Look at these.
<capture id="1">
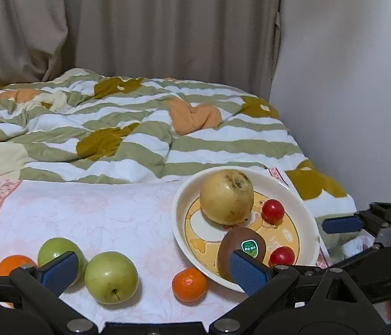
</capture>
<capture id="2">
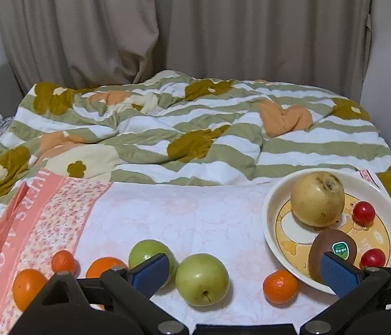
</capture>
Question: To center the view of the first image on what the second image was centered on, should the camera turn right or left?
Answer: Left

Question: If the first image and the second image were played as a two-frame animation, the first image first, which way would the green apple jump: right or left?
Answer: Right

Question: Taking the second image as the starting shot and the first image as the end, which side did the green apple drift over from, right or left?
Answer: Right

